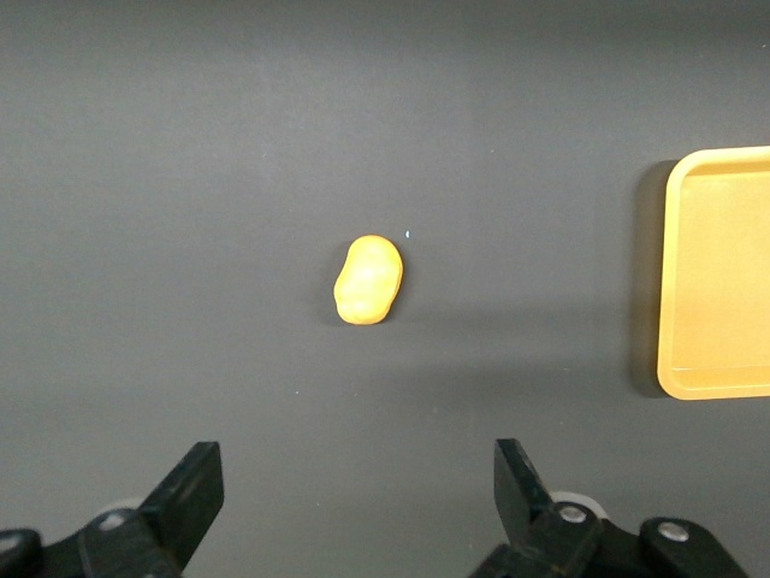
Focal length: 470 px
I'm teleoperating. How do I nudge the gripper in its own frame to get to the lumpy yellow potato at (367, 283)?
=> 1.1 cm left, 4.6 cm up, 30.7 cm forward
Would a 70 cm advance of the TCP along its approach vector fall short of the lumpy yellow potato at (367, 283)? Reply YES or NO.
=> NO
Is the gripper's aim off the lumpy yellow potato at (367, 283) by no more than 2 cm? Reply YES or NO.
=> NO
